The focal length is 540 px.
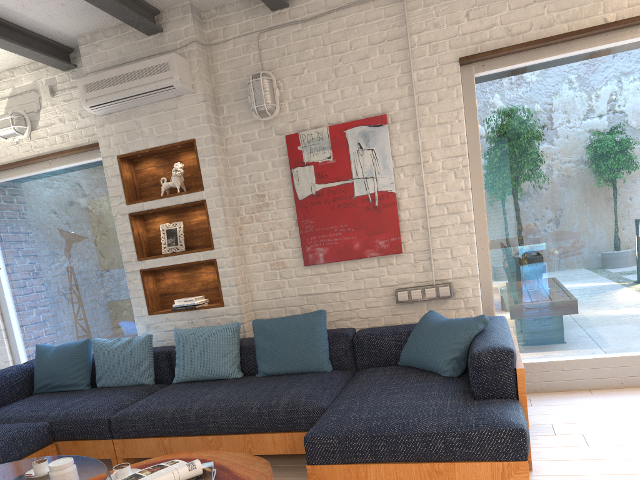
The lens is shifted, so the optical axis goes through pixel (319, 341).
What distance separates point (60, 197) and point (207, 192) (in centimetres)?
157

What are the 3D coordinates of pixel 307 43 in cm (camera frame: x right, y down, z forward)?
(-9, -208, 381)

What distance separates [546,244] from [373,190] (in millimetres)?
1247

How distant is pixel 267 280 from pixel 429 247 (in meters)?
1.26

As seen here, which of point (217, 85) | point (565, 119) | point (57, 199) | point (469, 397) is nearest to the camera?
point (469, 397)

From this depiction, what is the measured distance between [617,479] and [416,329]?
1399 mm

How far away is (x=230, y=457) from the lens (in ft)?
7.43

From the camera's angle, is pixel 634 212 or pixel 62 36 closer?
pixel 634 212

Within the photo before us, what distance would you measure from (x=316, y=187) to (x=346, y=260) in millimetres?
576

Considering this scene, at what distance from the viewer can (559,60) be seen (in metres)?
3.50

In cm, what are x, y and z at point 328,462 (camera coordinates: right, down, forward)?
(4, 57, 256)

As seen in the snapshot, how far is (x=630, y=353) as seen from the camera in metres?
3.73

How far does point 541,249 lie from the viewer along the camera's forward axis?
3.76m

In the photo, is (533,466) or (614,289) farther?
(614,289)

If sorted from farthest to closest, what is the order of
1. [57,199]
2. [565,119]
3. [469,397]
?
[57,199], [565,119], [469,397]

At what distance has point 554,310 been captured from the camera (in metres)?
3.82

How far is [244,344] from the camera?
3956mm

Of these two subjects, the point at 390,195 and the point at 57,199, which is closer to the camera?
the point at 390,195

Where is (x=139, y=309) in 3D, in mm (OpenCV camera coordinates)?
(-1465, -264, 4428)

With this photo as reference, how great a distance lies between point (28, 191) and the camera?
4.81 m

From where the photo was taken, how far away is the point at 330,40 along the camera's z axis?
12.3 feet

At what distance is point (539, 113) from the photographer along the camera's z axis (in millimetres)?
3590

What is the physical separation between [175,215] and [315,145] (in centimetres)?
127
